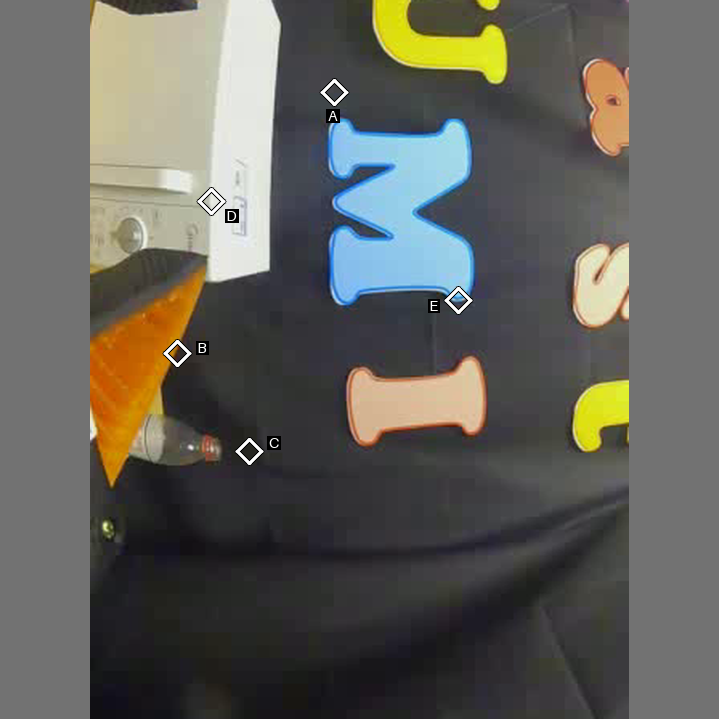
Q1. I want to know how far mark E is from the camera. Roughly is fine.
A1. 100 cm

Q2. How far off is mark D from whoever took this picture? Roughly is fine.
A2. 48 cm

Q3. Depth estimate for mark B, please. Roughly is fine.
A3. 97 cm

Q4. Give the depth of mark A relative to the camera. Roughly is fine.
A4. 89 cm

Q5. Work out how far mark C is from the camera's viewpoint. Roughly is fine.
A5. 103 cm

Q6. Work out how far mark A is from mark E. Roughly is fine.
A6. 49 cm

